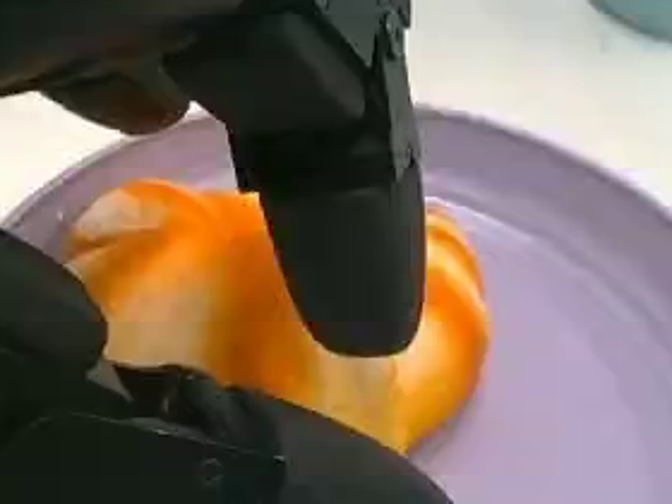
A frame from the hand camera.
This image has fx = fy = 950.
Q1. Measure the straight-line distance from the orange-and-white striped bread at column 171, row 284 to the spot at pixel column 661, row 339. (Unit: centimeters) Reply in plain English.
A1. A straight line from the orange-and-white striped bread at column 171, row 284 to the spot at pixel column 661, row 339 would be 13.4 cm long.

Q2. Estimate the camera's range to the spot at pixel column 661, row 339. (Unit: centimeters) Reply in plain English.
A2. The spot at pixel column 661, row 339 appears at a camera distance of 25.5 cm.

Q3. Depth-wise, the orange-and-white striped bread at column 171, row 284 or the spot at pixel column 586, row 265: which comes first? Reply in plain English.
A3. Of the orange-and-white striped bread at column 171, row 284 and the spot at pixel column 586, row 265, the camera is closer to the orange-and-white striped bread at column 171, row 284.

Q4. Along the optical axis, what's the offset from the spot at pixel column 505, row 337 to the spot at pixel column 668, row 150 in centimeters? Reply in plain English.
A4. Taking the spot at pixel column 505, row 337 as the reference, the spot at pixel column 668, row 150 is farther away by 7.4 cm.

Q5. Depth to the spot at pixel column 567, row 363, please. (Unit: centimeters) Reply in plain English.
A5. The distance from the camera to the spot at pixel column 567, row 363 is 25.5 cm.

Q6. Identify the one closer to the camera: the spot at pixel column 301, row 351 or the spot at pixel column 435, row 157. Reply in plain English.
A6. Of the two, the spot at pixel column 301, row 351 and the spot at pixel column 435, row 157, the one nearest the camera is the spot at pixel column 301, row 351.

Q7. Say how far the spot at pixel column 586, row 265 is from the spot at pixel column 301, row 351. (Unit: centimeters) Reply in plain English.
A7. distance from the spot at pixel column 586, row 265 to the spot at pixel column 301, row 351 is roughly 11.2 cm

